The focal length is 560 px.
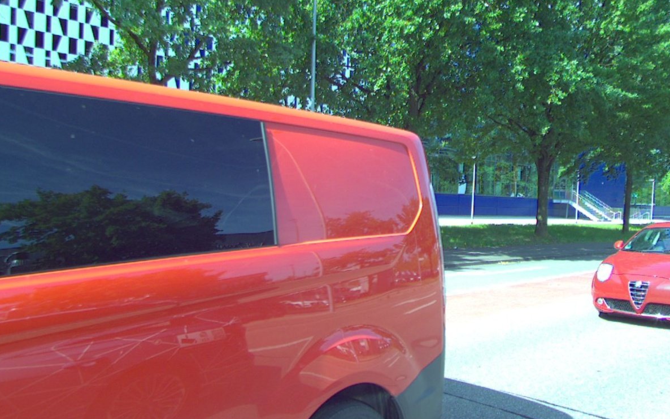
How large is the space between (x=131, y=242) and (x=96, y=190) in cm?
47

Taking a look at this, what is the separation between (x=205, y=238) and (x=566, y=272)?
14350 mm

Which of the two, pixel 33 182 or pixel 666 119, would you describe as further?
pixel 666 119

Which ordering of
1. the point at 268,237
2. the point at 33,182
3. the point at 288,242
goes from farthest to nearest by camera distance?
the point at 288,242 > the point at 268,237 > the point at 33,182

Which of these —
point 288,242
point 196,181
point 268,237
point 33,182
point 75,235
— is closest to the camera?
point 33,182

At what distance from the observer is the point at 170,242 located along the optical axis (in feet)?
6.19

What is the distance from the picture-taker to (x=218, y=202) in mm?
2308

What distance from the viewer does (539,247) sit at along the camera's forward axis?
22762 mm

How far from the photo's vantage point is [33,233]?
178cm

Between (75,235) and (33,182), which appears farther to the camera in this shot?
(75,235)

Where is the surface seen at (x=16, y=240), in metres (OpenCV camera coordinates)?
(-1.01, 0.10, 1.74)

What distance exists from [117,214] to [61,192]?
0.19 m

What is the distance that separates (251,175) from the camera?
2.27 metres

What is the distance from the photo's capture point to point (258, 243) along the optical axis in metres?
2.26

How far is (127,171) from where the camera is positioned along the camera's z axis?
2468 millimetres

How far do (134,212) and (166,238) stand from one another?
0.43 feet

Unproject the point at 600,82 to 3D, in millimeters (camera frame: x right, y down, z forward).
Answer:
(8701, -4004, 18768)

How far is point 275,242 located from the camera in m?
2.21

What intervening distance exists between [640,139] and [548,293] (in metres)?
24.3

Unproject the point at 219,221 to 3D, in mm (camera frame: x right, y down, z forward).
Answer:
(-461, 46, 2213)

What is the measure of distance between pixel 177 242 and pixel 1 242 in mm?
563

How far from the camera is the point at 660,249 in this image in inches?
382
